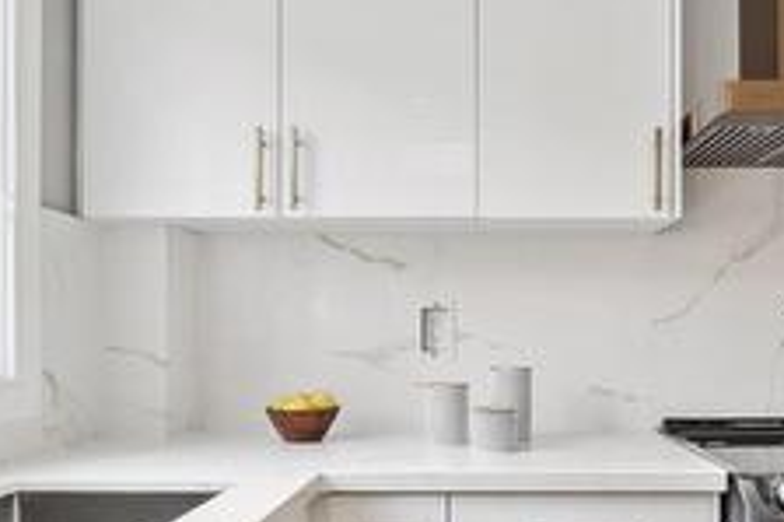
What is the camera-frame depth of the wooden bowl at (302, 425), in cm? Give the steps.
Edge pixels: (266, 414), (339, 411)
True size parallel to the image plane: about 16.4 cm
Size in pixels = sqrt((339 - 266)^2 + (414 - 411)^2) = 73 px
Focal length: about 1010 px
Depth = focal length * true size / size in pixels = 1010 * 16.4 / 73 = 226.9 cm
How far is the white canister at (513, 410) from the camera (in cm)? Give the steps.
Edge pixels: (512, 364), (512, 449)
True size parallel to the image plane: about 18.9 cm
Size in pixels = 449 - 364 = 85 px
Depth = focal length * true size / size in pixels = 1010 * 18.9 / 85 = 224.6 cm
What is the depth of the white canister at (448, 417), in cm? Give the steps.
Edge pixels: (445, 380), (445, 445)
True size parallel to the image plane: about 14.7 cm
Size in pixels = 445 - 380 = 65 px
Depth = focal length * true size / size in pixels = 1010 * 14.7 / 65 = 228.4 cm
